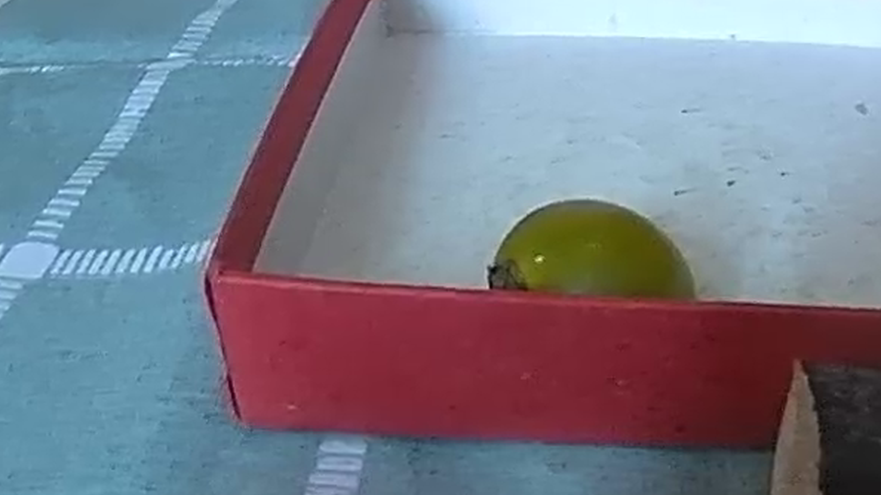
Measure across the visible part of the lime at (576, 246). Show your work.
Real size ≈ 3.1 cm
Endpoints: (501, 243), (679, 251)
Apparent size = √((679 - 501)² + (251 - 243)²) = 178 px
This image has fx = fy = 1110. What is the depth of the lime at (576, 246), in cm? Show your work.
Depth = focal length × real size / apparent size = 1110 × 3.1 / 178 = 19.3 cm
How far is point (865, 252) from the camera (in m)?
0.236
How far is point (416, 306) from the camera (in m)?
0.175
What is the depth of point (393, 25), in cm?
33.2
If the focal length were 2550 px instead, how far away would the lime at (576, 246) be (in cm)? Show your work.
Depth = focal length × real size / apparent size = 2550 × 3.1 / 178 = 44.4 cm
